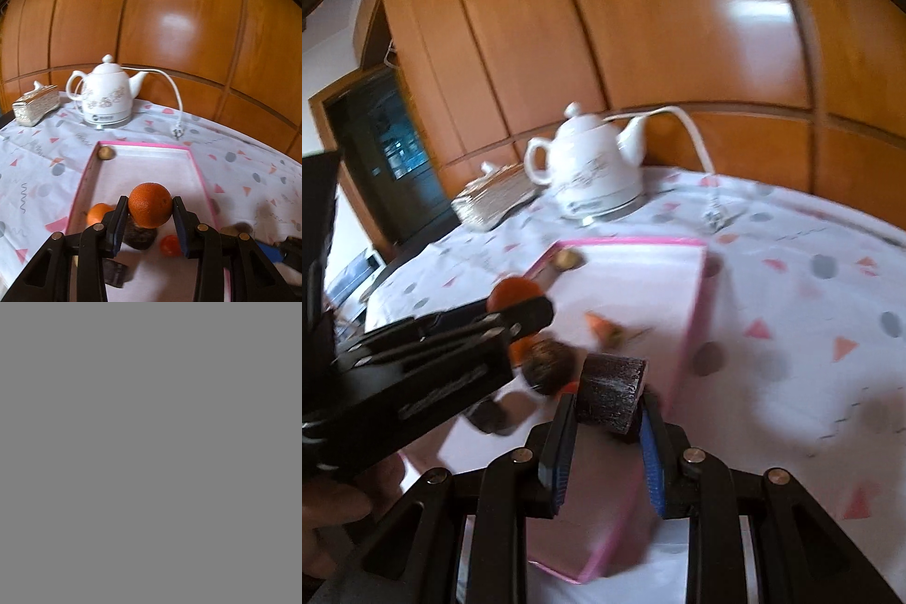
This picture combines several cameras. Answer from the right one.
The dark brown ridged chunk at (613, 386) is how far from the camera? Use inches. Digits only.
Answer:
4.3
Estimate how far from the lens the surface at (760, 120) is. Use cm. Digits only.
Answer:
32.0
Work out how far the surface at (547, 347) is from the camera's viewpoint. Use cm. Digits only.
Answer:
21.9
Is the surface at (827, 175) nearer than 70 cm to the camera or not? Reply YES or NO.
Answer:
YES
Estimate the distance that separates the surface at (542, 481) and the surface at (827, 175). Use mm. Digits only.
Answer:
482
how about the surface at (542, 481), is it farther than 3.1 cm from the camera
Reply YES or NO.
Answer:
YES
